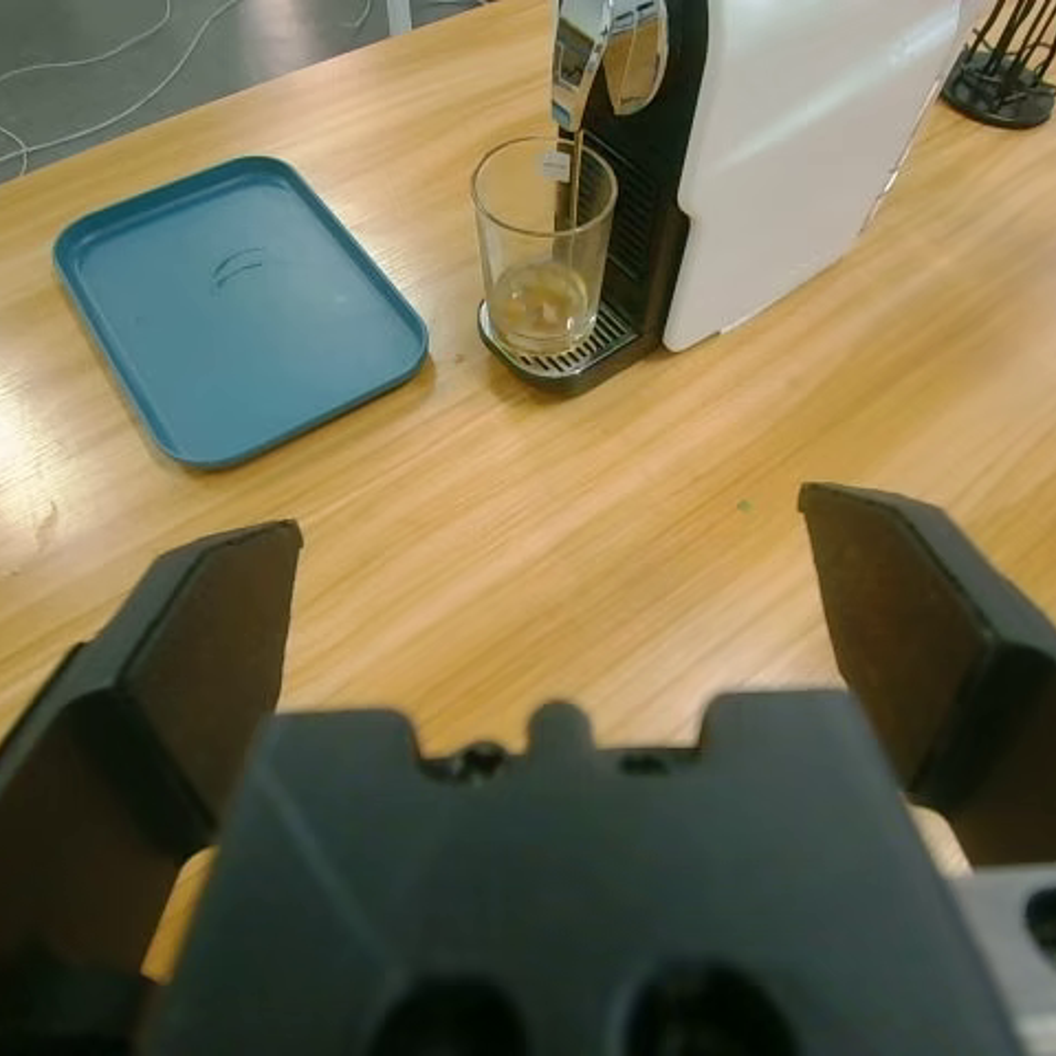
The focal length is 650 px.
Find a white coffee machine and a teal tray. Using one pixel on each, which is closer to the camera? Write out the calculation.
White coffee machine: pixel (801, 130), depth ≈ 31.5 cm
Teal tray: pixel (232, 295), depth ≈ 42.1 cm
Compare the depths: 31.5 < 42.1
Closer: white coffee machine
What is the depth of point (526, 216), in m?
0.357
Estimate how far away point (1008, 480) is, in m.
0.385
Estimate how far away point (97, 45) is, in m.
1.813
